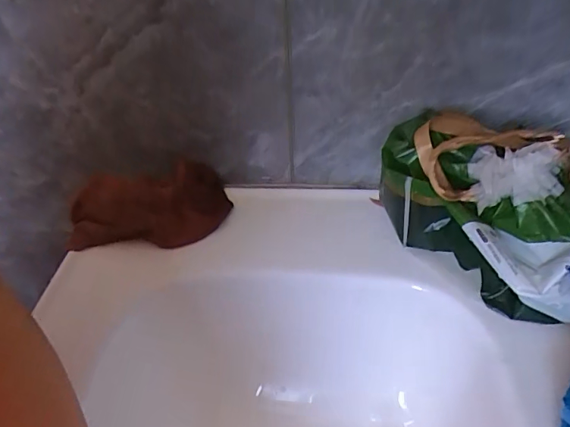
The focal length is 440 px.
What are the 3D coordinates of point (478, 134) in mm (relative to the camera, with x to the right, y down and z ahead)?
(151, -62, 347)

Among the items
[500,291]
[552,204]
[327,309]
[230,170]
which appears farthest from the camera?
[230,170]

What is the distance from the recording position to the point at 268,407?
0.399 metres

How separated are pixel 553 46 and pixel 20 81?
46.8 centimetres

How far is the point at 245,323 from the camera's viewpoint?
40.0cm

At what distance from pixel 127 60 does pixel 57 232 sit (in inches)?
9.92

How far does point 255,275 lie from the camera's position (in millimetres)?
395

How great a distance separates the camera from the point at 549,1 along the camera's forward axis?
344mm

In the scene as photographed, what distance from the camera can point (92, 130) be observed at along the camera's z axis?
1.463 ft

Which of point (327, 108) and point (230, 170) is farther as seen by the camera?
point (230, 170)

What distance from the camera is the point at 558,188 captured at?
1.044 feet

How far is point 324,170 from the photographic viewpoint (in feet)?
1.507

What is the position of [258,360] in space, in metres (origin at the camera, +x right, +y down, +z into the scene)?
(-0.024, 0.133, 0.402)

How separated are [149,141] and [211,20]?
0.485 ft

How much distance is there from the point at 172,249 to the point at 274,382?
154mm

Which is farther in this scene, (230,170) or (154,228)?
(230,170)

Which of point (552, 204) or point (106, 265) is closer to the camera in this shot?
point (552, 204)

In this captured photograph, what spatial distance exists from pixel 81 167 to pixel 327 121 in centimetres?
27.0

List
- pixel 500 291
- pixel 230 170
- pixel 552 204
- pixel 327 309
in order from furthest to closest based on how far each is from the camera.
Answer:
pixel 230 170 → pixel 327 309 → pixel 500 291 → pixel 552 204

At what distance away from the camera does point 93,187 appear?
44.1cm

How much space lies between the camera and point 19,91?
0.423 metres

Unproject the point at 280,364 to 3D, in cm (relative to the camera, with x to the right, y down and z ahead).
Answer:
(-0.4, 13.6, 40.1)

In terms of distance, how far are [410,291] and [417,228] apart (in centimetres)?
5.4
